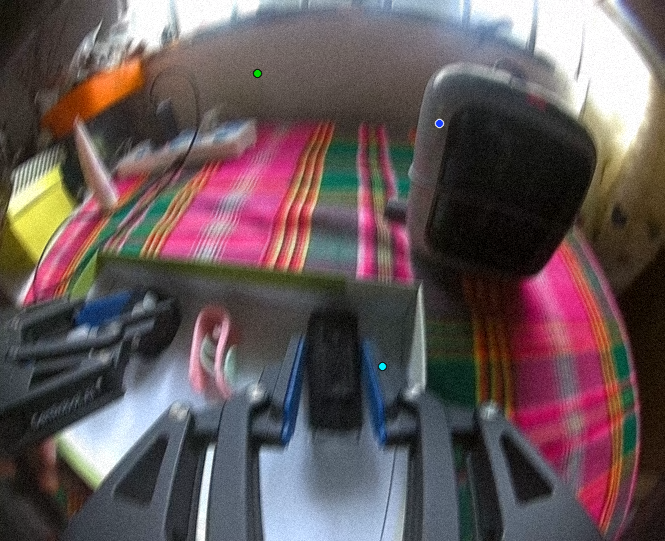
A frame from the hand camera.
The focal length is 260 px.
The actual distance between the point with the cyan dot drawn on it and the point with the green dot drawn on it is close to 50 cm.
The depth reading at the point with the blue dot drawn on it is 10 cm.
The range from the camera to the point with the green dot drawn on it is 34 cm.
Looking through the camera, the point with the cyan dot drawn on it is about 9 cm away.
